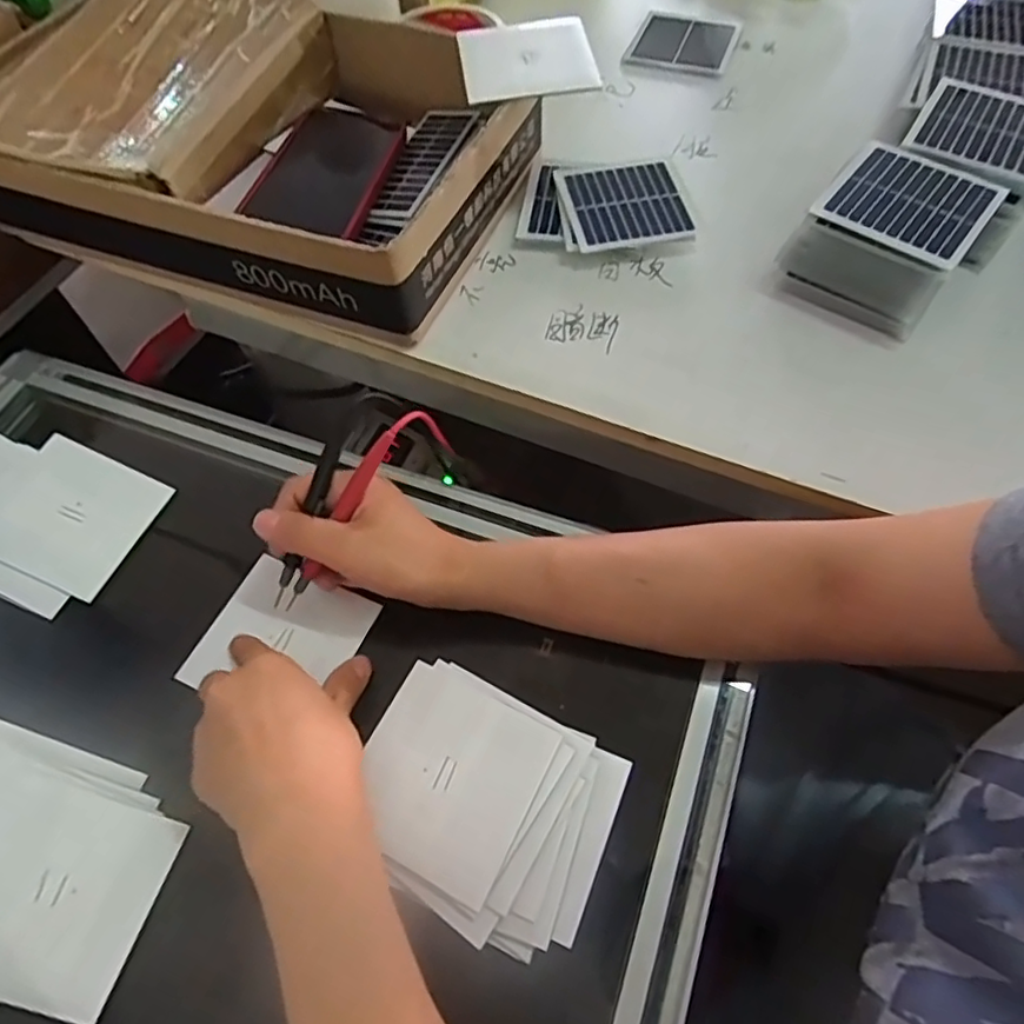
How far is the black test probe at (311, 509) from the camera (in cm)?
39.5
